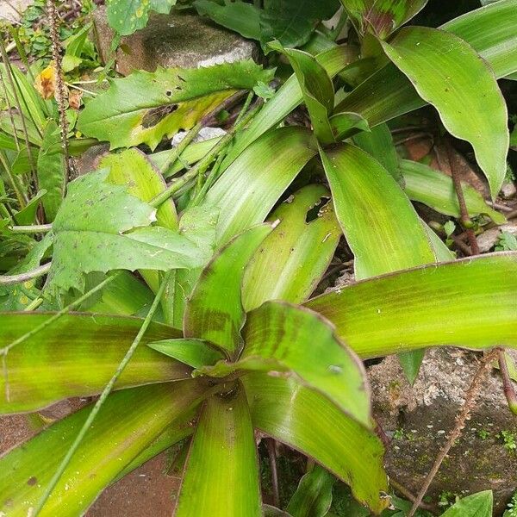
* **length (the broad green leaf located at (x=164, y=101)):** 25.0 cm
* **gripper opening for the plant stem located at (x=102, y=399):** 0.5 cm
* **the large rock located at (x=173, y=43) depth value:** 114.7 cm
* **the long strap-shaped leaf located at (x=302, y=357) width:** 4.9 cm
